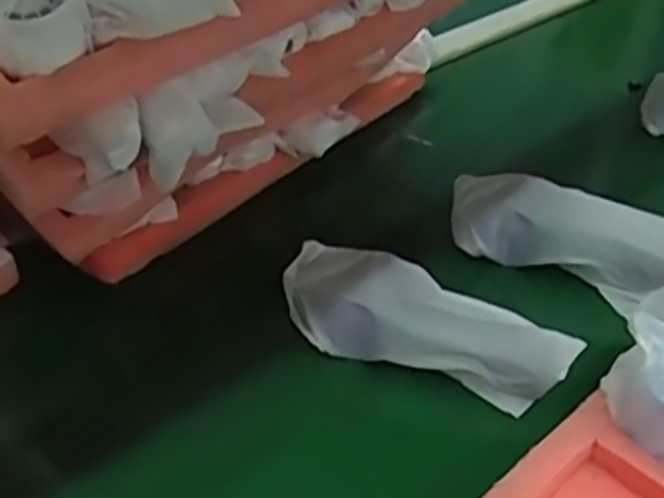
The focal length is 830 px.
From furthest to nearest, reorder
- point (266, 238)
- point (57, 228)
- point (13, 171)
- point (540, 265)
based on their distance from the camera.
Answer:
point (266, 238), point (540, 265), point (57, 228), point (13, 171)

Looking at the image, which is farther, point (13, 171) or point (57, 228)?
point (57, 228)

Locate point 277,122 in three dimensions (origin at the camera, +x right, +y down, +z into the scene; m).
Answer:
(-0.047, -0.109, 0.718)

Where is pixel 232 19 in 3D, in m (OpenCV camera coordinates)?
(-0.066, -0.151, 0.552)

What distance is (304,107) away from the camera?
2.394ft

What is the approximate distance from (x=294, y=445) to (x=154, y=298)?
0.187 m

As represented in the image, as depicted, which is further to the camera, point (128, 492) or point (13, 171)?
point (128, 492)

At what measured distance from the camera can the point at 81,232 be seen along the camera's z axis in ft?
1.982

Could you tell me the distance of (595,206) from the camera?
63.0 cm

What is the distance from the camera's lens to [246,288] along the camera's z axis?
0.756 m

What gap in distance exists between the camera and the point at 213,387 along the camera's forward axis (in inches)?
30.50

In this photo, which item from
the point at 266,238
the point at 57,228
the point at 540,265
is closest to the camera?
the point at 57,228

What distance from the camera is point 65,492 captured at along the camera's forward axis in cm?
75.4

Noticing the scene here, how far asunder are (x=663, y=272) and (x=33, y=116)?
44.8 cm

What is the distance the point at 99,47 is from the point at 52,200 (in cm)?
11.2

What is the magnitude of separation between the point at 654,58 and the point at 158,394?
94.0 centimetres

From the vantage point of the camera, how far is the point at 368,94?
81.5 cm

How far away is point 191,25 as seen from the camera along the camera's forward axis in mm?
513

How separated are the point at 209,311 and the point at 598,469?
39.2 cm

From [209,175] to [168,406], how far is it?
0.745ft

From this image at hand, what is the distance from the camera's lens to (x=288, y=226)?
74.2 centimetres

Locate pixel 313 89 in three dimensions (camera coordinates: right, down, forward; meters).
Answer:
(-0.016, -0.138, 0.719)

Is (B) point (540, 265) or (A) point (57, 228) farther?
(B) point (540, 265)
